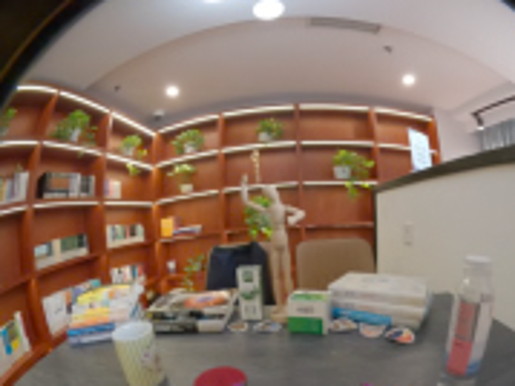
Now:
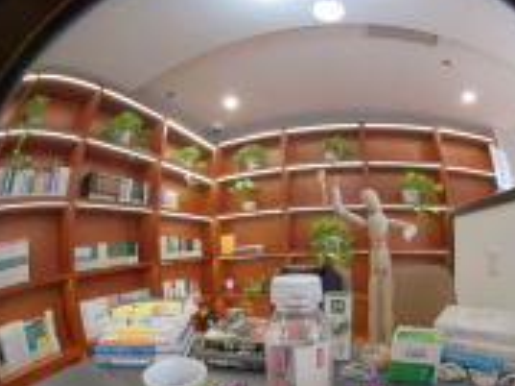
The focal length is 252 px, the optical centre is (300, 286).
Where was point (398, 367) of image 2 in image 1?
[293, 321]
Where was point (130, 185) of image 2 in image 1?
[79, 180]
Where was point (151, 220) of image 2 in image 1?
[97, 211]
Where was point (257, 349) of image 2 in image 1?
[190, 315]
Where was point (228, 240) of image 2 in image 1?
[168, 223]
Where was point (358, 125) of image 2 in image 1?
[293, 107]
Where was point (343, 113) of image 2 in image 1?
[280, 96]
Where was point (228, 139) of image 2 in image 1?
[168, 125]
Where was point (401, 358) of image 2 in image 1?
[294, 314]
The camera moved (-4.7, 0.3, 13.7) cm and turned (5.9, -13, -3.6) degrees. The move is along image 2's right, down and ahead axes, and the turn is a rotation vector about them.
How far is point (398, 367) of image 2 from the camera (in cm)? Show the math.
Same point in image 1: (293, 321)
Lens distortion: too large to triangulate
Depth ~ 31.7 cm
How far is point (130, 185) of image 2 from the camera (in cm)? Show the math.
Same point in image 1: (79, 180)
Lens distortion: too large to triangulate
Depth ~ 148.3 cm
